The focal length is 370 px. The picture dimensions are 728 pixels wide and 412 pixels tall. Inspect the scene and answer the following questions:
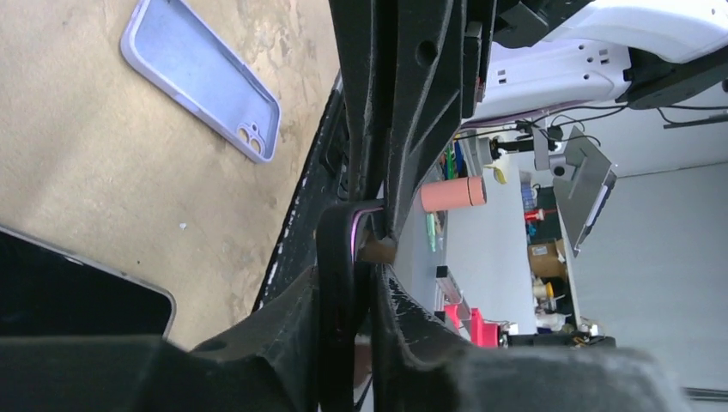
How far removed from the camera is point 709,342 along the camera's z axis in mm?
2559

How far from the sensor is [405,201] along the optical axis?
0.578 ft

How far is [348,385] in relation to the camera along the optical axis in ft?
0.361

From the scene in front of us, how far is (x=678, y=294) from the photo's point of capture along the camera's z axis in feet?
8.910

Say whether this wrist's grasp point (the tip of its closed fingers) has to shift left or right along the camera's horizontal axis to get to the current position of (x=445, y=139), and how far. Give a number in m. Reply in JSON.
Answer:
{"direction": "right", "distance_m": 0.048}

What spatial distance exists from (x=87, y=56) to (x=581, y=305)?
336.3cm

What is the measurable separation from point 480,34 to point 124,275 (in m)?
0.234

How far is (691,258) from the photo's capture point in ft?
9.108

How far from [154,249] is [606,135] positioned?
325.9 centimetres

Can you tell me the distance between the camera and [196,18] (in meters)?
0.292

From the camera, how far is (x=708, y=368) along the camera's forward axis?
8.230 ft

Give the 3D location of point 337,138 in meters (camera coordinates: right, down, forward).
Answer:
(-0.042, -0.093, 0.485)

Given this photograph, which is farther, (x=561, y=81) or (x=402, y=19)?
(x=561, y=81)

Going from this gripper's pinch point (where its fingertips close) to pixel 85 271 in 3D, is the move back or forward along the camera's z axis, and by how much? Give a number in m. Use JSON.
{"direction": "forward", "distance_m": 0.050}

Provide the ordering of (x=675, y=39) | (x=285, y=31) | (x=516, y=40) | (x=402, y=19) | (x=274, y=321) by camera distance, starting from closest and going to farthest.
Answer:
1. (x=274, y=321)
2. (x=402, y=19)
3. (x=516, y=40)
4. (x=675, y=39)
5. (x=285, y=31)

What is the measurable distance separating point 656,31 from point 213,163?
14.78 inches

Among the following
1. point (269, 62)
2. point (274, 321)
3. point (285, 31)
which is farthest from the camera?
point (285, 31)

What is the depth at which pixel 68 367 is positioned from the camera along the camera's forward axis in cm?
3.1

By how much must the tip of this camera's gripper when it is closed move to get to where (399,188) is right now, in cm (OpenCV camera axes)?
(2.1, -3.4, 1.4)

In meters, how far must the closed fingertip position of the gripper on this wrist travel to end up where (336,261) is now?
0.035

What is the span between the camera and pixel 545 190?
10.129ft

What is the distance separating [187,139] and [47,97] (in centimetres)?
9.0

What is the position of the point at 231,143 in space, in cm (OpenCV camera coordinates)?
(-12.2, -5.8, 32.4)

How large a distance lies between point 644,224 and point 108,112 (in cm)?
364.7

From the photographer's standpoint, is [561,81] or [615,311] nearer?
[561,81]

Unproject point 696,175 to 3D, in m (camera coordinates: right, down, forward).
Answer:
(2.671, -0.279, 2.977)

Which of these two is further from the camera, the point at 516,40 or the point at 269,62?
the point at 269,62
